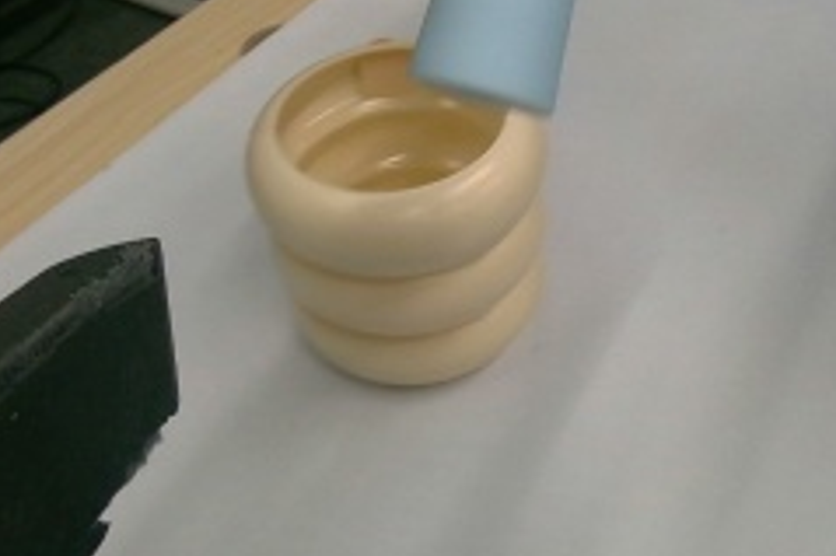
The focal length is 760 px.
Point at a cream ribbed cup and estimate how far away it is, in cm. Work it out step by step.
Pixel: (397, 169)
Opposite edges: (397, 47), (397, 382)
Size in pixels = 382 - 47 = 335 px
Physical size ~ 12.7 cm
Distance from the camera = focal length * physical size / size in pixels = 760 * 12.7 / 335 = 28.8 cm
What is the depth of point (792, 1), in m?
0.47
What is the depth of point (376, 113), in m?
0.30
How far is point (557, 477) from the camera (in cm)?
27.1
